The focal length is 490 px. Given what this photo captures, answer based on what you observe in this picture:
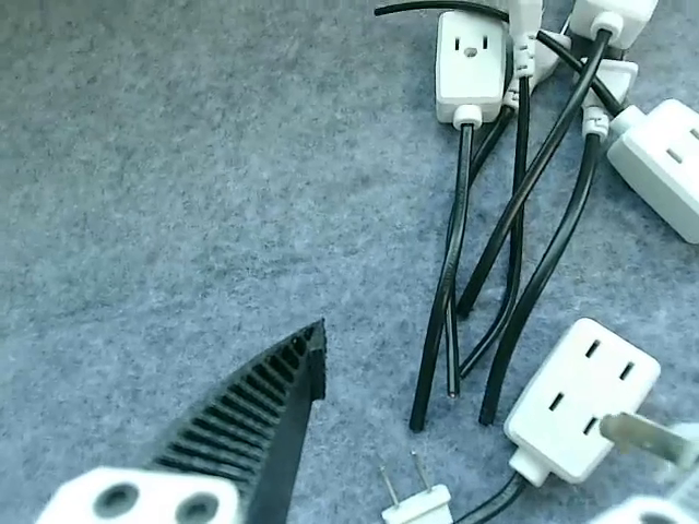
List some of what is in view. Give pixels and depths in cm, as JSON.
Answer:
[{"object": "loose plug", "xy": [414, 504], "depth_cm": 17.1}]

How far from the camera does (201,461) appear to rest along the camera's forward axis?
8.4cm

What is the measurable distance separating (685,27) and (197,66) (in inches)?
9.30

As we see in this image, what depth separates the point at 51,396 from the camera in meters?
0.22

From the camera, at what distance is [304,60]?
0.832 ft

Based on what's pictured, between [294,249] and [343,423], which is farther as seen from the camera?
[294,249]

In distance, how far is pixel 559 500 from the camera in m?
0.17

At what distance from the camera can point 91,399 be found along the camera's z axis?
21.6 centimetres

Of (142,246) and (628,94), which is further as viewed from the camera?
(142,246)

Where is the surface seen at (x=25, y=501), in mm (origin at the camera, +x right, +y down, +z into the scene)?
(-136, 101, 206)

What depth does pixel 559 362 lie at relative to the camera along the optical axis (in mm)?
165

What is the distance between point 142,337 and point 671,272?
21.8 centimetres

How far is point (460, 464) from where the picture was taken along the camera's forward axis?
179 mm

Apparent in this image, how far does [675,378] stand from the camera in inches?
6.87

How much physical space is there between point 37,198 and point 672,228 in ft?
0.97

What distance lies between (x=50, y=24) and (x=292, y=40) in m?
0.16

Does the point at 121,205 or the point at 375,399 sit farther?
the point at 121,205

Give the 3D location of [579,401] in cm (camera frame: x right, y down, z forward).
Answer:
(7.4, 4.5, 16.0)
